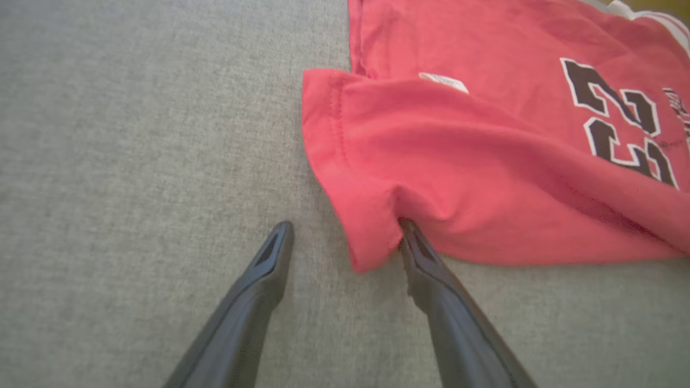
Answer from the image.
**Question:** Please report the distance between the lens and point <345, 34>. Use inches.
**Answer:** 5.6 inches

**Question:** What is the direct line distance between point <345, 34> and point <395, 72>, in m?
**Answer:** 0.036 meters

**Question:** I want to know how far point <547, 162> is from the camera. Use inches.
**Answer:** 4.4 inches

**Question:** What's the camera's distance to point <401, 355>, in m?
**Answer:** 0.097 meters

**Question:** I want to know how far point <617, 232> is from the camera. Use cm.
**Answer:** 12.1 centimeters

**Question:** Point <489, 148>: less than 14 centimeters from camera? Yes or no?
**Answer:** Yes

